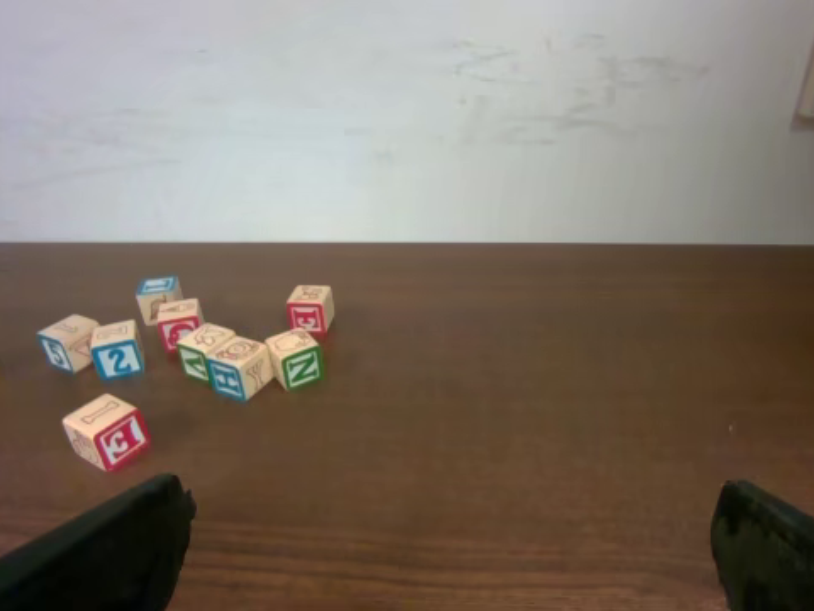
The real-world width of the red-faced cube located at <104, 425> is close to 1.6 inches.
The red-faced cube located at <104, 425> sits 12.7 inches from the camera.
